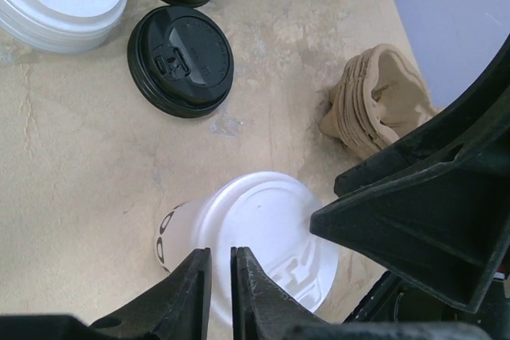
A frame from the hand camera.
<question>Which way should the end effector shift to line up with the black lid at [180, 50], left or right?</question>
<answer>Looks like left.</answer>
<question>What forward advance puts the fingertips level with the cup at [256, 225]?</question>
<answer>2.7 centimetres in the pointing direction.</answer>
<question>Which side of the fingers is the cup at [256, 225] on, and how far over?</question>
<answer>1.6 centimetres to the right.</answer>
